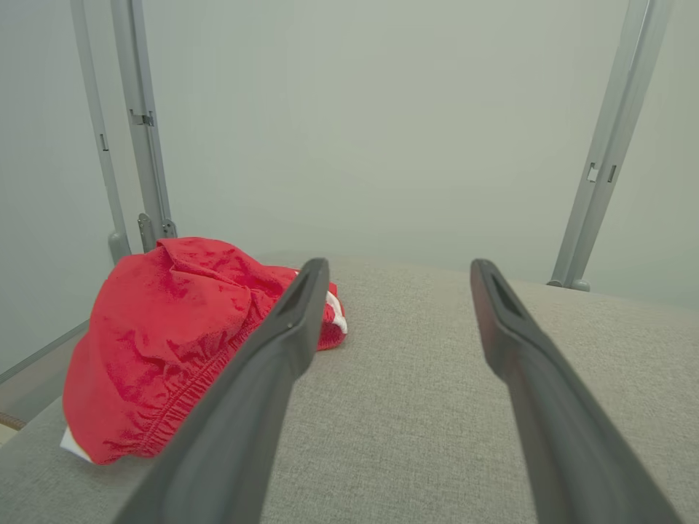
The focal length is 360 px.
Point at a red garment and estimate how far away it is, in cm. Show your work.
Location: (188, 297)
Opposite edges: (75, 439), (227, 244)
Span in the image = √((227 - 75)² + (439 - 244)²) = 247 px
Actual span ≈ 18.6 cm
Distance = focal length · actual span / span in the image = 360 · 18.6 / 247 = 27.1 cm
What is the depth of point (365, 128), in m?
0.754
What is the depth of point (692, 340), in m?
0.393
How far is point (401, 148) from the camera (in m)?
0.757
